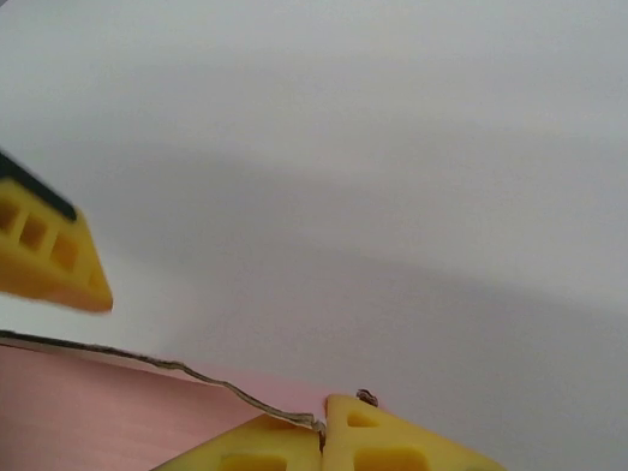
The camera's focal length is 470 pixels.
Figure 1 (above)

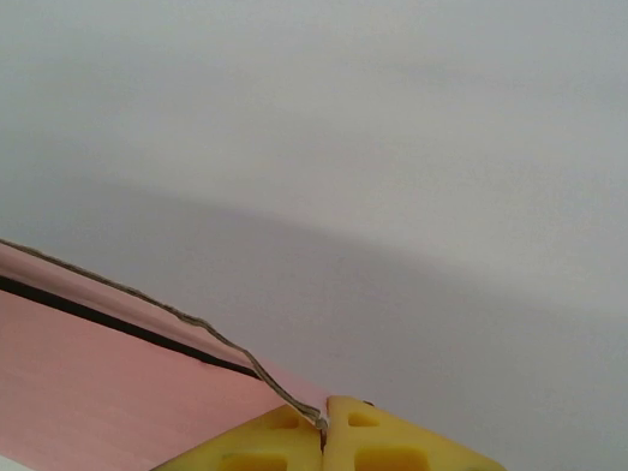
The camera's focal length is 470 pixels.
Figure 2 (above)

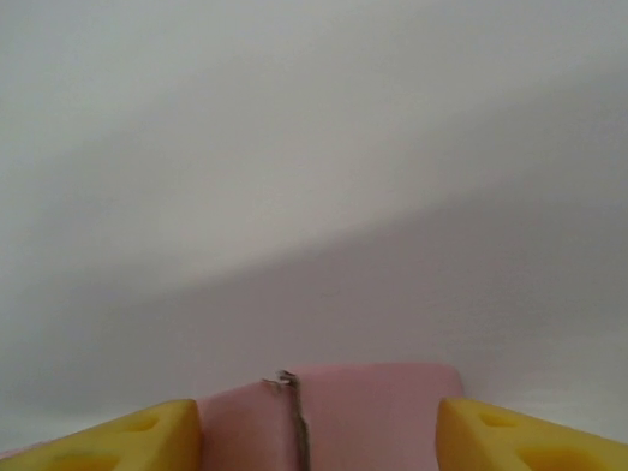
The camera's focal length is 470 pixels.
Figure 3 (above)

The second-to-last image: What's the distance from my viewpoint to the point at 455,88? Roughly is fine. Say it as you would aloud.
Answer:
Three hundred nine millimetres.
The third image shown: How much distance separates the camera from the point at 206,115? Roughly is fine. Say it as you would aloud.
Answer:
Two hundred seventy-eight millimetres.
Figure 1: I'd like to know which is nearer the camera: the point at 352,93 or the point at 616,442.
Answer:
The point at 616,442.
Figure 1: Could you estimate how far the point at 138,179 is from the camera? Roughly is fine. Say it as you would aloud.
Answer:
Three hundred thirty-three millimetres.
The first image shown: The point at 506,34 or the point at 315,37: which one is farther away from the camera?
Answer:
The point at 315,37.
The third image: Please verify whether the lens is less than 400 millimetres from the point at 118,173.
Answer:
Yes.
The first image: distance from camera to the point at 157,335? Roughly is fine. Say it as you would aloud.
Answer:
Two hundred fifty-three millimetres.
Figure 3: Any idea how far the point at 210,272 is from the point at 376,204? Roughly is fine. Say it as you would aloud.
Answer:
Ninety-six millimetres.
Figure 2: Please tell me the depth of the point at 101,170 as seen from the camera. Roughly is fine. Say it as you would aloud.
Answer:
Two hundred ninety-nine millimetres.
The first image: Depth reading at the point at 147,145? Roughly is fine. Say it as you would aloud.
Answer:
Three hundred fifty-four millimetres.
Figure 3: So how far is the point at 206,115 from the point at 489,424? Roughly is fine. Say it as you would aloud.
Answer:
Two hundred forty-three millimetres.
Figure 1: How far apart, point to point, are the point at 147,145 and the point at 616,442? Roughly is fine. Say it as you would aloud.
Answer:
Three hundred thirty-four millimetres.
